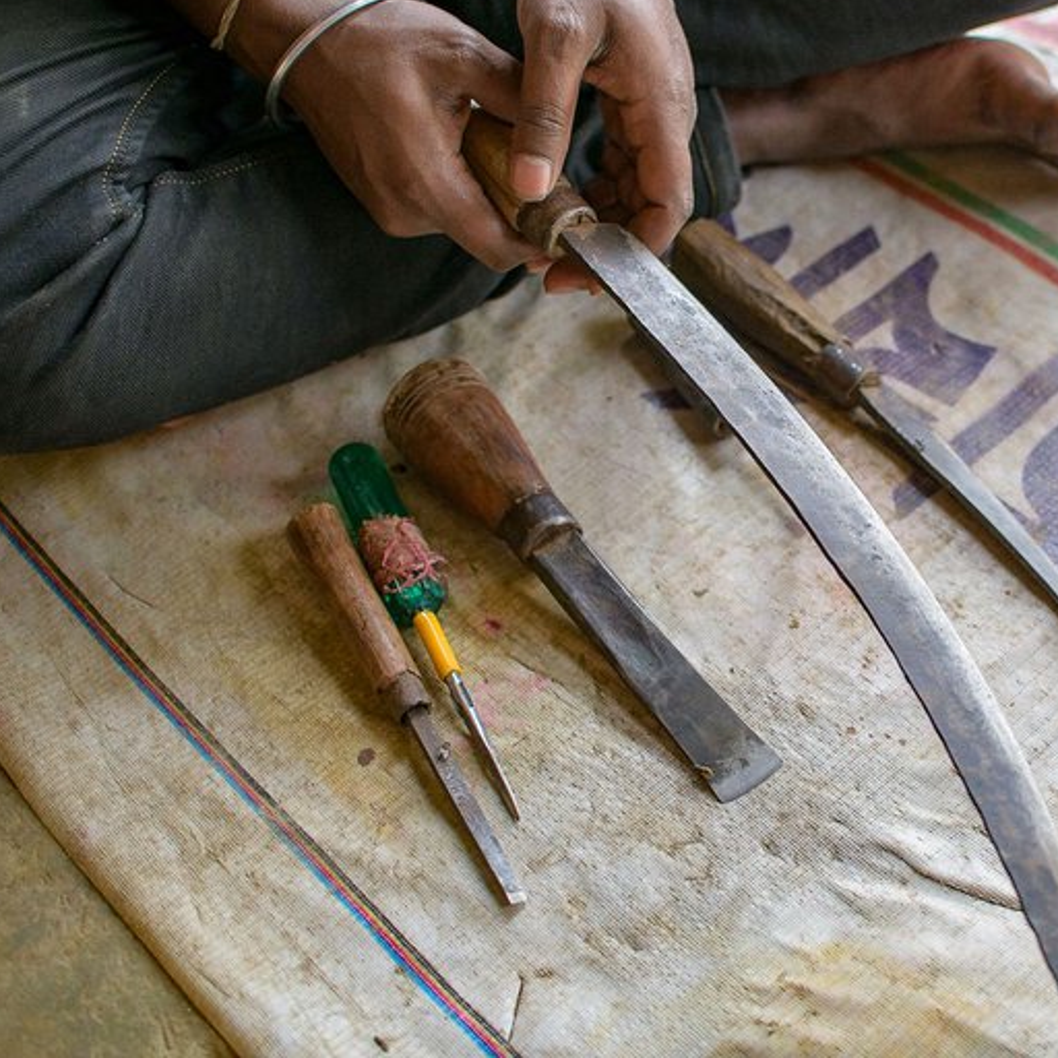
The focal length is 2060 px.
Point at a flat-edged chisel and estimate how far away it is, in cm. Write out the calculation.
Pixel: (565, 563)
Endpoints: (408, 377), (751, 786)
Size in pixels = sqrt((751 - 408)^2 + (786 - 377)^2) = 534 px
Physical size: about 23.0 cm
Distance = focal length * physical size / size in pixels = 2060 * 23.0 / 534 = 88.7 cm
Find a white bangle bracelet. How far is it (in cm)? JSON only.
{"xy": [319, 32], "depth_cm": 83.5}
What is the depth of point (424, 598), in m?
0.89
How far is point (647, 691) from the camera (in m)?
0.86
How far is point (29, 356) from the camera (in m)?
0.87
